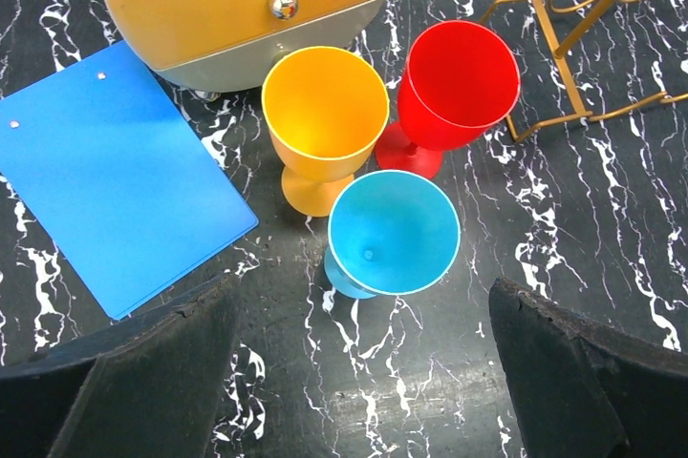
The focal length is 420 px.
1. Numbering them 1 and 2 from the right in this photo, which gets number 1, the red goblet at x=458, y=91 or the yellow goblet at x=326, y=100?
The red goblet.
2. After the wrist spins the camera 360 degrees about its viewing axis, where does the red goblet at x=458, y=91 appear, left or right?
Right.
